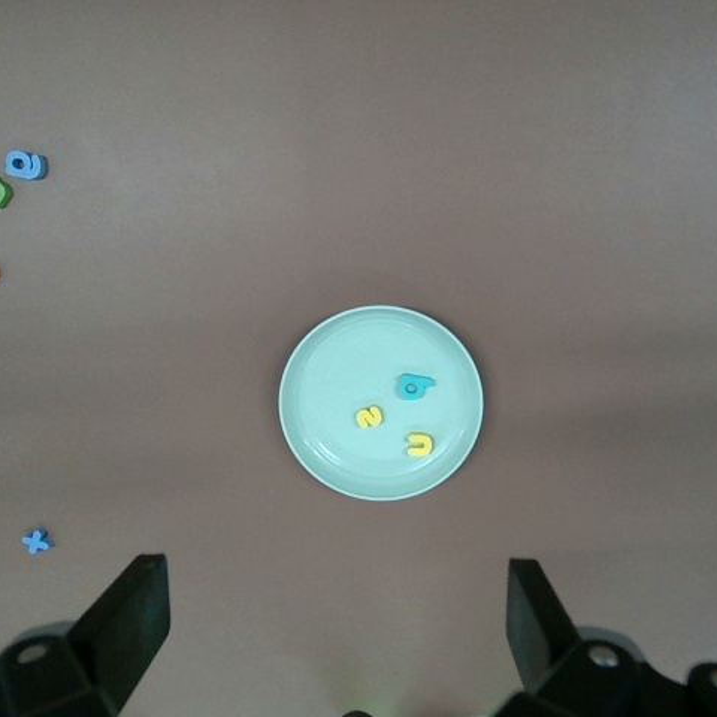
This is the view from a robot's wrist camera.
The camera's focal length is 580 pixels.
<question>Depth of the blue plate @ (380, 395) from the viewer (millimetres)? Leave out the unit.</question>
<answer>582</answer>
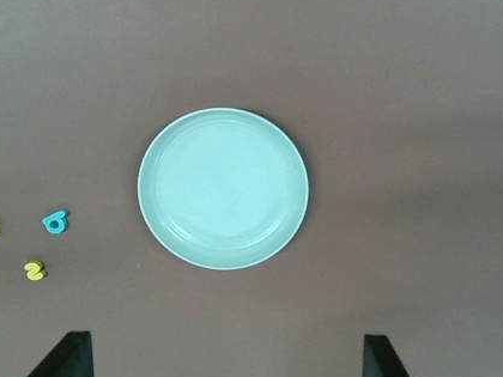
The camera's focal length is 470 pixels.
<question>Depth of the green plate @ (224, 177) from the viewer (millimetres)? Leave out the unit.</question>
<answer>557</answer>
